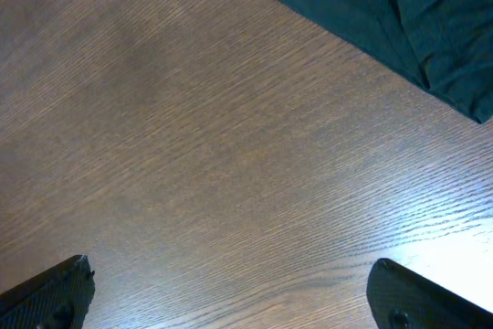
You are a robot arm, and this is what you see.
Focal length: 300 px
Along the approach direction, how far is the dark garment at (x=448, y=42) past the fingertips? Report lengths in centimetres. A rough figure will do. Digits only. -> 17
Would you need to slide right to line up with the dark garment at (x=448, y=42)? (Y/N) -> Y
